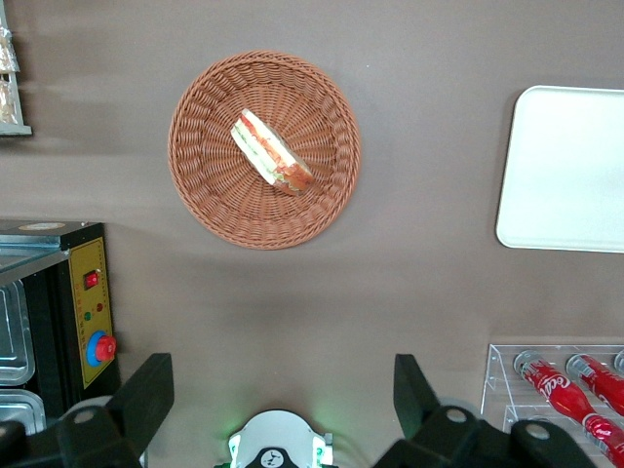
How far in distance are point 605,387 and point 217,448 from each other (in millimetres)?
703

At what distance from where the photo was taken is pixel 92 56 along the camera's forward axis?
23.31 inches

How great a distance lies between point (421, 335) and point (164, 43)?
660mm

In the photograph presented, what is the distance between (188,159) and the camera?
597 millimetres

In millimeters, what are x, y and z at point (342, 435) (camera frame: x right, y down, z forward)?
(55, 388, 743)

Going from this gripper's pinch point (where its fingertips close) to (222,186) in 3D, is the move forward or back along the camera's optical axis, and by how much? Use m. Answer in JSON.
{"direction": "forward", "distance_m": 0.463}

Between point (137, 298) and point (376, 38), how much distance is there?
0.599 m

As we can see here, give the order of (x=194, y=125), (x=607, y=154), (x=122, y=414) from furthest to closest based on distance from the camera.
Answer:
(x=607, y=154) → (x=194, y=125) → (x=122, y=414)

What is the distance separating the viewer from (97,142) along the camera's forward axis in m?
0.621

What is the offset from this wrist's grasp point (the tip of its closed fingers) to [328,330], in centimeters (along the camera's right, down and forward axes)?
(3.7, 11.5, 53.1)

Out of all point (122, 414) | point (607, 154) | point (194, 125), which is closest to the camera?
point (122, 414)

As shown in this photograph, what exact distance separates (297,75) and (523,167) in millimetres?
399

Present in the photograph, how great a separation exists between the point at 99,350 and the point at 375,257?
1.607 ft

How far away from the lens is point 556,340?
701 millimetres

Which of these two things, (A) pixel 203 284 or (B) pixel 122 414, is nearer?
(B) pixel 122 414

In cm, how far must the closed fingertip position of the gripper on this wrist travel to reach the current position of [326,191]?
47.4

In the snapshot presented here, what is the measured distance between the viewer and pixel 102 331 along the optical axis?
647mm

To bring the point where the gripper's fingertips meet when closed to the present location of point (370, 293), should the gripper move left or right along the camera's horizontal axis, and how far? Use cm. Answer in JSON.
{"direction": "right", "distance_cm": 11.1}

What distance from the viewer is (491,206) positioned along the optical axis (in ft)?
2.119

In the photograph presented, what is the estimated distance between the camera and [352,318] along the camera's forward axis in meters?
0.690

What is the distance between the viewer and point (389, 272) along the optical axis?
0.671 metres

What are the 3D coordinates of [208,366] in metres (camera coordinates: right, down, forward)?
(-0.200, 0.239, 0.709)

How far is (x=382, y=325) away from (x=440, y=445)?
618 millimetres

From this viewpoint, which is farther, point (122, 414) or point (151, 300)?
point (151, 300)

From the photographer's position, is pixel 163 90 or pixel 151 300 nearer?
pixel 163 90

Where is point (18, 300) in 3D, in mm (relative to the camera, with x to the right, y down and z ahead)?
(-419, 87, 530)

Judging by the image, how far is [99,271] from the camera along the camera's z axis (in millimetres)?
632
